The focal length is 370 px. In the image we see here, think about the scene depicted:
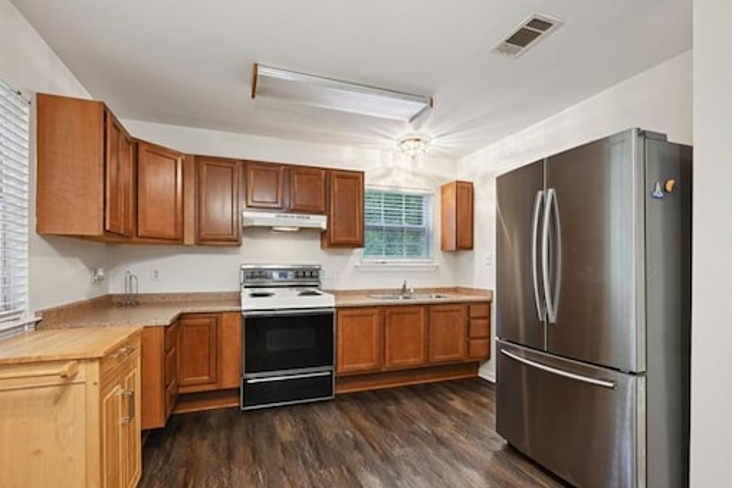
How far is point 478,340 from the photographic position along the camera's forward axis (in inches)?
160

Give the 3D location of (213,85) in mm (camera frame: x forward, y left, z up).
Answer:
(2917, 1152, 1190)

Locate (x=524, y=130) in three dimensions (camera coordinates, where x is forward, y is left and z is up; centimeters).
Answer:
(378, -158, 112)

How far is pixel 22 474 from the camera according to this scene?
1387 mm

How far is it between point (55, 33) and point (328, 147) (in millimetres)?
2453

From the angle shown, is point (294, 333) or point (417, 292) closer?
point (294, 333)

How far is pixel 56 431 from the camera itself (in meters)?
1.43

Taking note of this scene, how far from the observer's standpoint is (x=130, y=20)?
7.07 feet

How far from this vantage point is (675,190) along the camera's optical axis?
1880 millimetres

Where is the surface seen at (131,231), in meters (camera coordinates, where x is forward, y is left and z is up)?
(2.91, 1.79, 0.09)

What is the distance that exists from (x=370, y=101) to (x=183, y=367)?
2.64 meters

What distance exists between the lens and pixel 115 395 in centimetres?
169

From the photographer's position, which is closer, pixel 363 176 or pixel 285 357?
pixel 285 357

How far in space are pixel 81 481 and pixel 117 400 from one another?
34 centimetres

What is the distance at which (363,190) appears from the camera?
408 centimetres

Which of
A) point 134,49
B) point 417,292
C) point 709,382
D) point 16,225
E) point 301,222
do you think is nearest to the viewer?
point 709,382

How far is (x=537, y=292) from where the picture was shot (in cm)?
225

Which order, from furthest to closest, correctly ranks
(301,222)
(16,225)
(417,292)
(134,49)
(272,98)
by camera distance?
(417,292), (301,222), (272,98), (134,49), (16,225)

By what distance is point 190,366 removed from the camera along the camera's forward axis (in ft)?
10.2

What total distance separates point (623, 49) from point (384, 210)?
2.70 m

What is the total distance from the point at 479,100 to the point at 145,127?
10.2 feet

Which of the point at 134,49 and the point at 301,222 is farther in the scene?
the point at 301,222

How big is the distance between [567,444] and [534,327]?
0.65 meters
